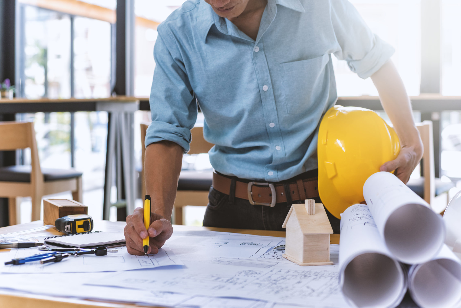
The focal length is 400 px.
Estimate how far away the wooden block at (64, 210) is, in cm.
104.9
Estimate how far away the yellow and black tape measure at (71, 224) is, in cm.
94.2
